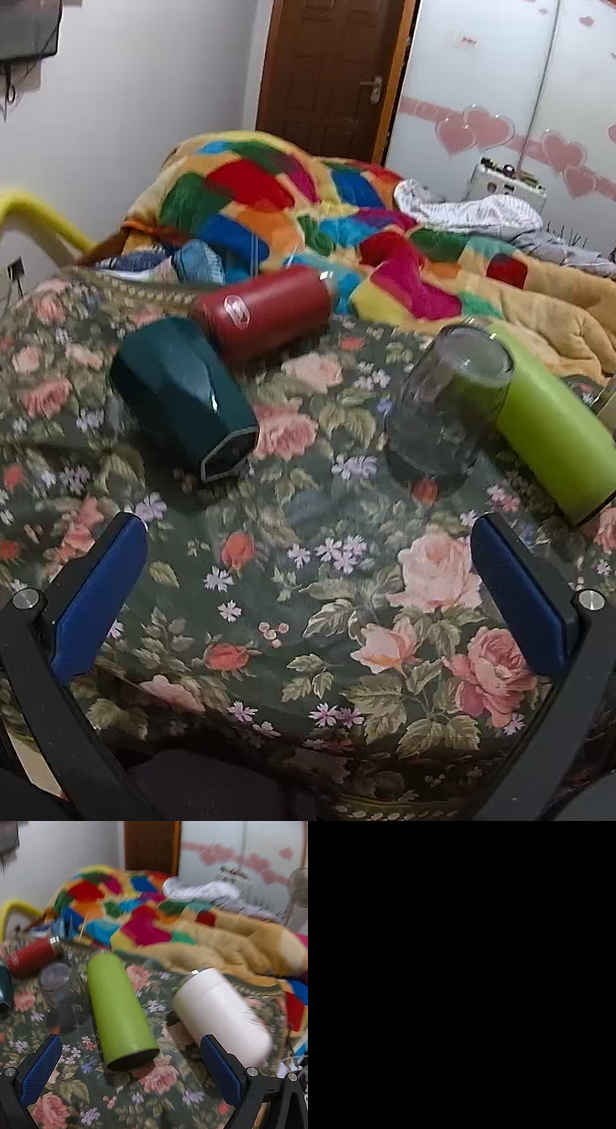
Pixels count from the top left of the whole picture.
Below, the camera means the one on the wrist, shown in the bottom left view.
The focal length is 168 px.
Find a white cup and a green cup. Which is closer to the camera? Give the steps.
White cup: pixel (221, 1016), depth ≈ 16.1 cm
Green cup: pixel (119, 1009), depth ≈ 19.6 cm
Comparison: 16.1 < 19.6
Closer to the camera: white cup
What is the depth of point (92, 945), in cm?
54.9
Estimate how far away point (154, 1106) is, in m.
0.173
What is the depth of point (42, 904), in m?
1.280
